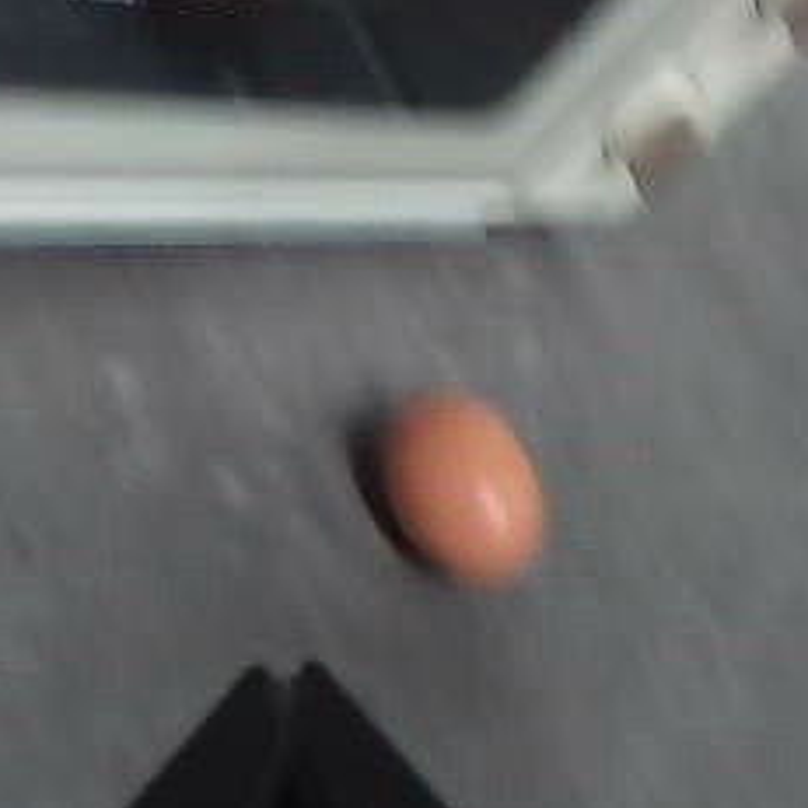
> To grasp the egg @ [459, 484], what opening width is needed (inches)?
~1.8 inches
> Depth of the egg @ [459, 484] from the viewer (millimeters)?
~466 millimeters
